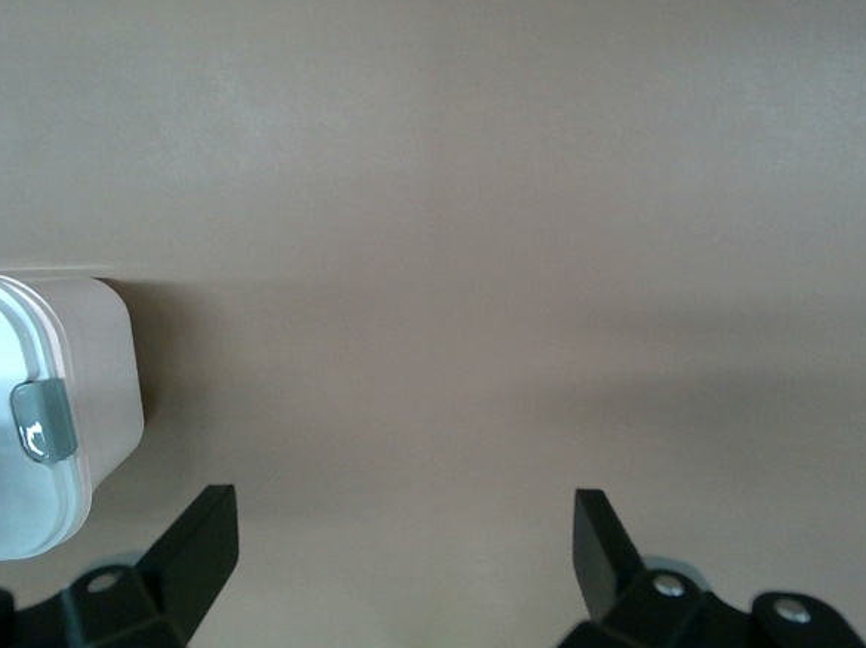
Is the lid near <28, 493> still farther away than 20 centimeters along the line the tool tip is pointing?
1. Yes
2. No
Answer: 1
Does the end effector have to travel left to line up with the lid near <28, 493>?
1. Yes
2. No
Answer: 1
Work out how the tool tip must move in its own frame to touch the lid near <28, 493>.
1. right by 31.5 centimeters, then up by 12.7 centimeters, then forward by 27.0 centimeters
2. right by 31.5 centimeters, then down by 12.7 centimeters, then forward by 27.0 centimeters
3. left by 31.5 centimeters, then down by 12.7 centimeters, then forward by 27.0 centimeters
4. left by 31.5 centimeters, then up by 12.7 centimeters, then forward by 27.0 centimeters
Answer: 3
